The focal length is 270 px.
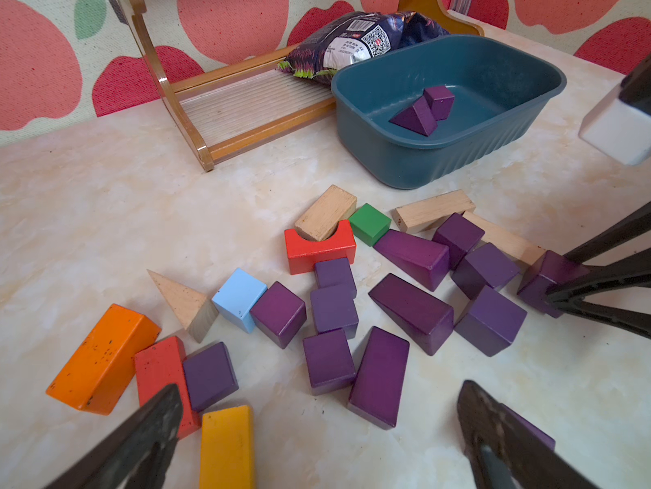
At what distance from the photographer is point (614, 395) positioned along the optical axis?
194mm

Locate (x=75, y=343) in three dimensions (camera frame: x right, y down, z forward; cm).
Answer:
(-19.6, 7.3, 20.8)

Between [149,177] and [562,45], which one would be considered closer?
[149,177]

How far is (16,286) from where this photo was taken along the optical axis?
23.4 centimetres

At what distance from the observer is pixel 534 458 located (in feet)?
0.214

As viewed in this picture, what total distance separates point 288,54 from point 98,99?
301 millimetres

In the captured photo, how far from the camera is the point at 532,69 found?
31.4 cm

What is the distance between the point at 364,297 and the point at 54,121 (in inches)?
20.02

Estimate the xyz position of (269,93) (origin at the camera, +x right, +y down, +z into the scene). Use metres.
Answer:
(-0.087, -0.218, 0.415)

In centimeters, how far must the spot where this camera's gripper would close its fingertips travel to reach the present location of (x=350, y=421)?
10.8

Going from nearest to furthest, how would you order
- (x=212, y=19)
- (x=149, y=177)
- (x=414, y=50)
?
1. (x=149, y=177)
2. (x=414, y=50)
3. (x=212, y=19)

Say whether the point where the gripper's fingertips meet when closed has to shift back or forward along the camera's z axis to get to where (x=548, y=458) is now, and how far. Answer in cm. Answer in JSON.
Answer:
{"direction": "back", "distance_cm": 3.1}

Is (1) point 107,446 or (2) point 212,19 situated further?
(2) point 212,19

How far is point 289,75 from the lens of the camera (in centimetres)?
44.5

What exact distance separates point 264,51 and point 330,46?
196 millimetres

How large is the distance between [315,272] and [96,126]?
0.384 meters

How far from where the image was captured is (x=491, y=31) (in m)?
0.535

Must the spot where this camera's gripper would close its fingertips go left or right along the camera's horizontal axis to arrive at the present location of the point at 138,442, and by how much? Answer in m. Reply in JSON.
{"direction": "left", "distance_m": 0.047}

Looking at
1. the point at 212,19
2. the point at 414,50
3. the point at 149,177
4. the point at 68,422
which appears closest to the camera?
the point at 68,422

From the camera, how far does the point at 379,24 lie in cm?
34.7

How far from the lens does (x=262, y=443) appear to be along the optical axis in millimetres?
176

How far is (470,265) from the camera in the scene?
21.7 cm

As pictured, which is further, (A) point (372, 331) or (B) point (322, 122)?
(B) point (322, 122)

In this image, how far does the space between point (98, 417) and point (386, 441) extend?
193 mm

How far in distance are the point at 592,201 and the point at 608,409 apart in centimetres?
19.7

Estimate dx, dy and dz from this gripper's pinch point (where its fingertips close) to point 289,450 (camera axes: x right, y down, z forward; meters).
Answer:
(-0.020, 0.073, 0.078)

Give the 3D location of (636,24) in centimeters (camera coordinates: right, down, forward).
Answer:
(49.9, -33.1, 45.1)
